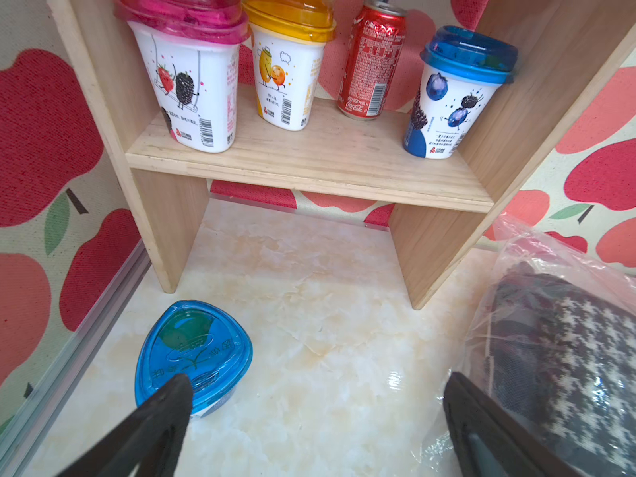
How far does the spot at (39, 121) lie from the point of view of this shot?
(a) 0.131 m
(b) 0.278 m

(b) 0.278 m

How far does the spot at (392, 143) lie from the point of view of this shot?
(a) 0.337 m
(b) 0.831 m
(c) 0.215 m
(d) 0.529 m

(a) 0.337 m

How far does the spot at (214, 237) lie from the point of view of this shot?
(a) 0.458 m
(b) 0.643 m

(a) 0.458 m

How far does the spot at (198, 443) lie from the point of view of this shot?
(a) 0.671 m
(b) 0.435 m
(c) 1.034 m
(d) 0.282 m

(d) 0.282 m

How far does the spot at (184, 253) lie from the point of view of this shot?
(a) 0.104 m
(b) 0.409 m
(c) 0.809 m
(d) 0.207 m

(b) 0.409 m

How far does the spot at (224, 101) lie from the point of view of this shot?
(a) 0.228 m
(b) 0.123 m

(a) 0.228 m

